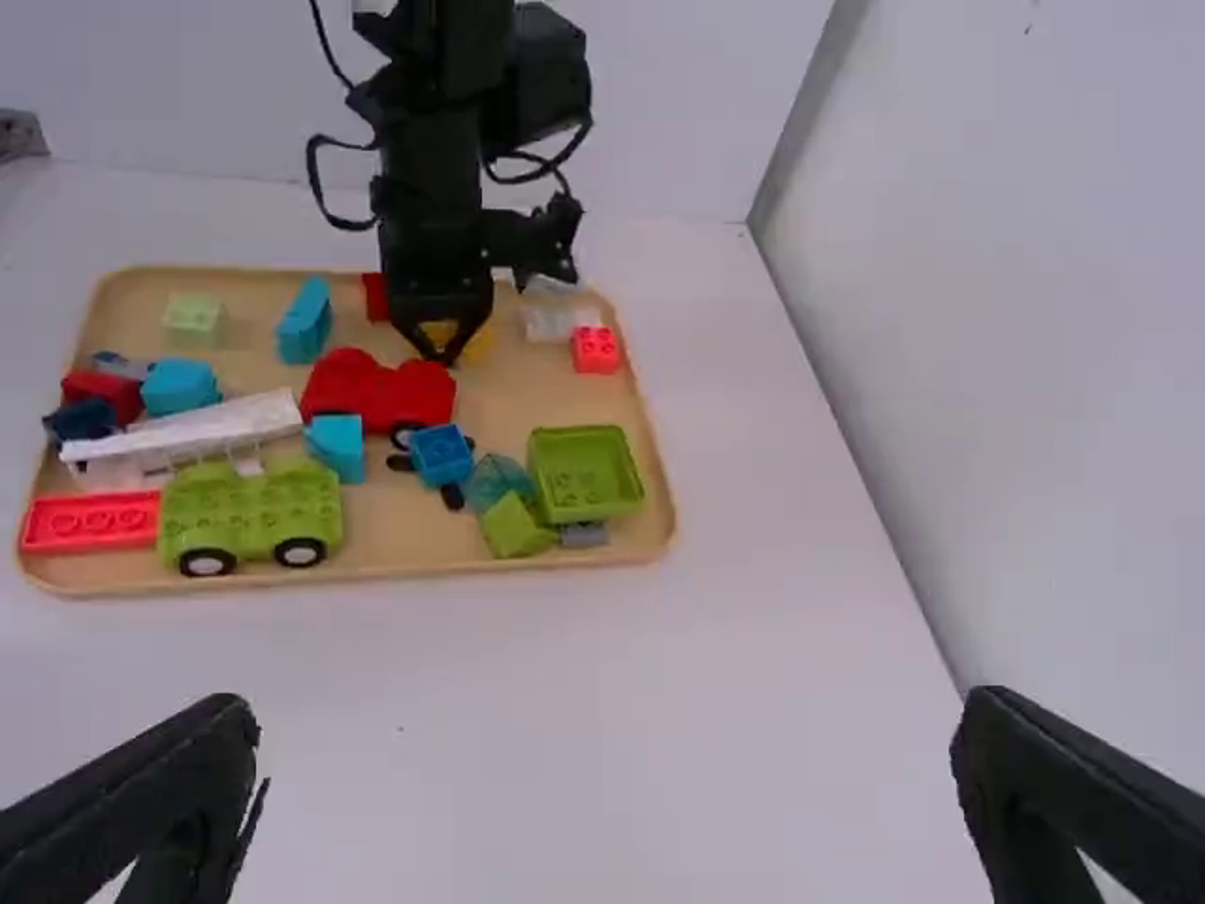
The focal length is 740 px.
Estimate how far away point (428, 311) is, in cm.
47.0
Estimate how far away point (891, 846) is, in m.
0.40
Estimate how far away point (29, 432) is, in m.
0.44
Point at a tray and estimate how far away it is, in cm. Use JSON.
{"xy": [520, 387], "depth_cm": 55.0}
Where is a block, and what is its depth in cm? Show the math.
Location: (332, 434)
Edges: (333, 414), (337, 472)
Size in the image = sqrt((337 - 333)^2 + (472 - 414)^2) = 58 px
Actual size: about 3.6 cm
Depth = focal length * actual size / size in the image = 740 * 3.6 / 58 = 45.9 cm
